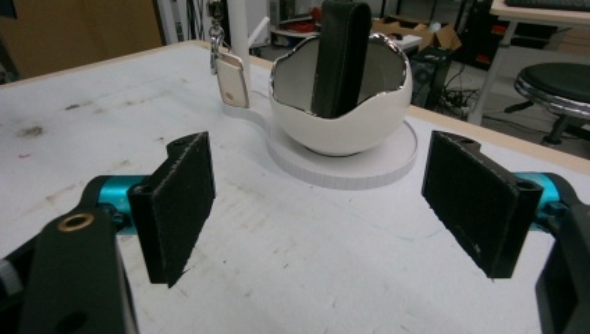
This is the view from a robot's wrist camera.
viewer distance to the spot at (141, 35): 172 centimetres.
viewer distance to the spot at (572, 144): 153 centimetres.
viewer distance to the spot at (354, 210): 26 centimetres.
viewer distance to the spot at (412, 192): 28 centimetres.
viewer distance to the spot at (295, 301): 20 centimetres.
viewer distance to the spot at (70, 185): 28 centimetres.
